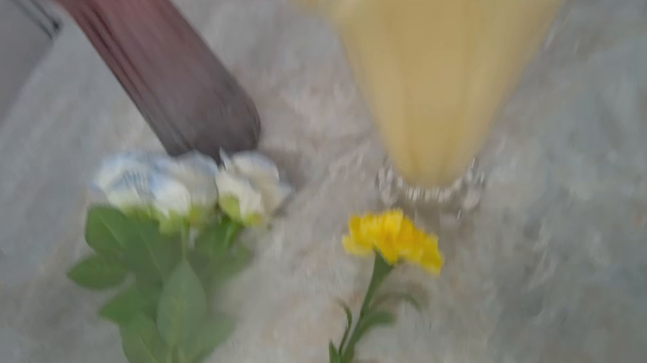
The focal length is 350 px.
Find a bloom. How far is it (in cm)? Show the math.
Position in the image: (387, 234)
Edges: (349, 224), (438, 248)
Size in the image = √((438 - 349)² + (248 - 224)²) = 92 px
Physical size ≈ 7.5 cm
Distance = focal length · physical size / size in the image = 350 · 7.5 / 92 = 28.5 cm
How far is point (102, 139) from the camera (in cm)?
46.4
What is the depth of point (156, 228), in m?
0.329
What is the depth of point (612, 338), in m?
0.239
